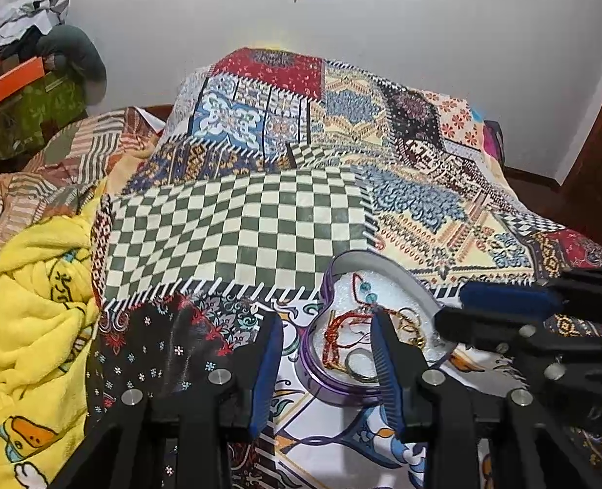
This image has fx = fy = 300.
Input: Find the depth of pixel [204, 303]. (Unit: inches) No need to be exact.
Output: 8 in
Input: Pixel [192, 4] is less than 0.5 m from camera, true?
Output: No
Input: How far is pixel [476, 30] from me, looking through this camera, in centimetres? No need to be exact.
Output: 100 cm
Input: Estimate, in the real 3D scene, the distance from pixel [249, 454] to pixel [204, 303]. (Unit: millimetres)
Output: 103 mm
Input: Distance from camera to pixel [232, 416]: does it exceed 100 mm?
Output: No
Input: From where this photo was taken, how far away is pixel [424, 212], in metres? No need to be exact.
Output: 0.26 m
